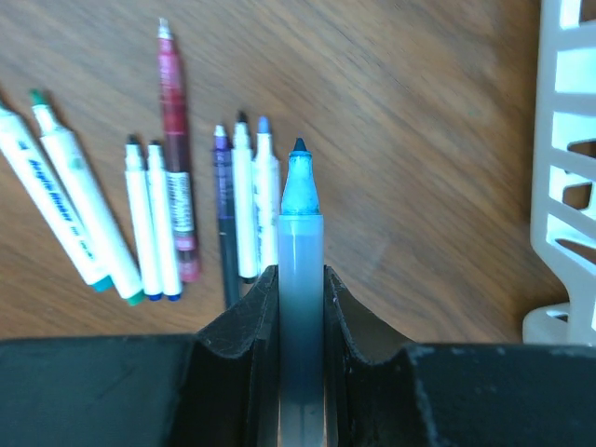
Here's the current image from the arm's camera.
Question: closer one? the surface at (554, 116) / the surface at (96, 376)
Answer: The surface at (96, 376), by the look of it.

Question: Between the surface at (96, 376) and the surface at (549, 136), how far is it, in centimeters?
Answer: Just about 18.1 centimetres.

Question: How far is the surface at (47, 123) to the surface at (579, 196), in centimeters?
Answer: Roughly 26.5 centimetres.

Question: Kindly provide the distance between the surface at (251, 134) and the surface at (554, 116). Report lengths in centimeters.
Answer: It comes to 13.2 centimetres.

